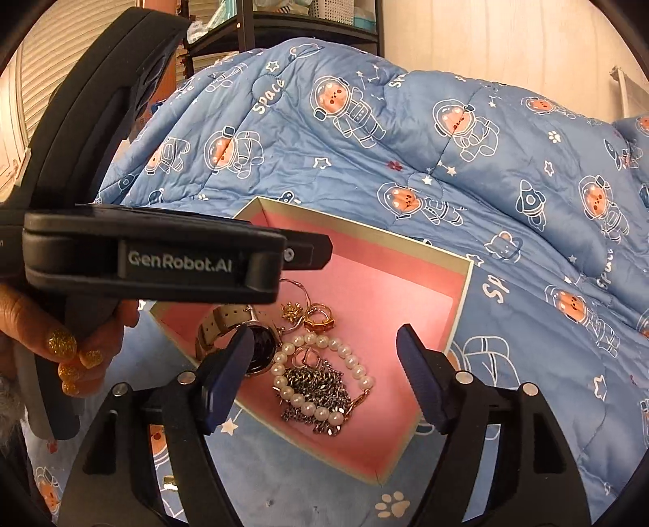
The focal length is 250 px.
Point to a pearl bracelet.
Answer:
(320, 411)

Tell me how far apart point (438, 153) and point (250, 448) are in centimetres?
38.4

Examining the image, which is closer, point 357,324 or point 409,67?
point 357,324

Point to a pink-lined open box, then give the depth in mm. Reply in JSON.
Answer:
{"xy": [405, 292], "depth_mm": 195}

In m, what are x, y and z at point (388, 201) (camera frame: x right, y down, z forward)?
(0.086, -0.080, 0.316)

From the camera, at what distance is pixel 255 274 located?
2.69 inches

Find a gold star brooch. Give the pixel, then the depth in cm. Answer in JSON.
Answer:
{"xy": [292, 311], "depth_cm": 19.9}

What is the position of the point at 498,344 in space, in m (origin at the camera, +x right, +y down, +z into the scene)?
(0.133, 0.063, 0.149)

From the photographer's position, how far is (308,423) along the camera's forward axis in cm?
13.9

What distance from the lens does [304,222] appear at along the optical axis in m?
0.221

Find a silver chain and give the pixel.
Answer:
(320, 386)

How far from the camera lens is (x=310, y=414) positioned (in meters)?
0.138

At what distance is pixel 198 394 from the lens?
0.068 meters

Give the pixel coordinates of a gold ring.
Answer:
(319, 318)

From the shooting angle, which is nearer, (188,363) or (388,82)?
(188,363)

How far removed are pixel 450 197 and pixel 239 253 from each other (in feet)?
1.081

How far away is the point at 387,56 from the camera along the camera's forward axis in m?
0.912

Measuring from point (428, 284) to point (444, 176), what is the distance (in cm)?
20.3

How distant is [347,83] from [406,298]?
1.073 ft

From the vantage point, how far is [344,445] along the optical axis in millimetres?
128

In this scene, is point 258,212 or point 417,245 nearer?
point 417,245

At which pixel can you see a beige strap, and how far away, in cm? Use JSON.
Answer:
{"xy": [227, 320], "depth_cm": 13.7}

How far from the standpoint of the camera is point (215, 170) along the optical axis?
1.193 feet
